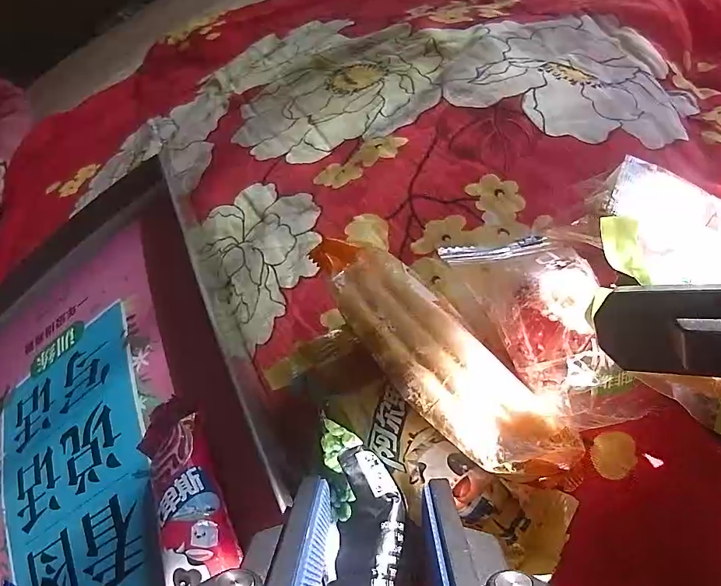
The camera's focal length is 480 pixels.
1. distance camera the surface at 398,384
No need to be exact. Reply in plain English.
Its depth is about 13cm.
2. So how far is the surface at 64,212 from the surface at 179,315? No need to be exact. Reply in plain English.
That's roughly 23cm.
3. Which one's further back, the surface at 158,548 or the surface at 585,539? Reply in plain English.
The surface at 158,548, it's more distant.
